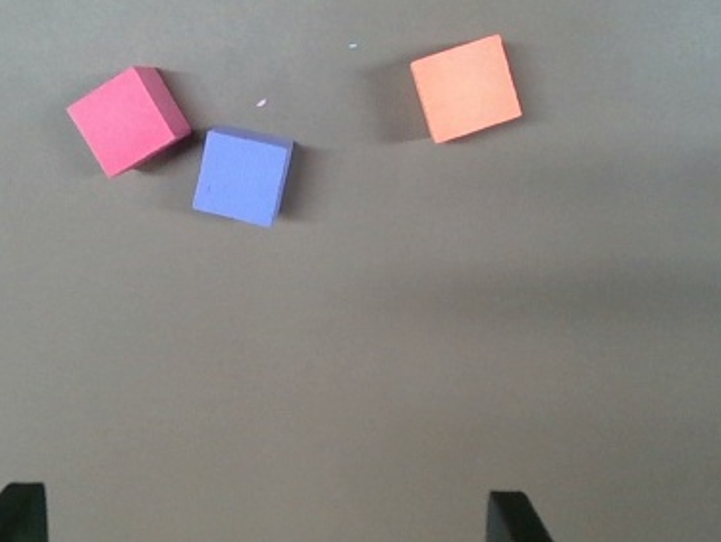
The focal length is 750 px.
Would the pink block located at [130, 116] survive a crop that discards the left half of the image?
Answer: No
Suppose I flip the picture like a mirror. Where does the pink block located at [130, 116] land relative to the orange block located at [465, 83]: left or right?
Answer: Right
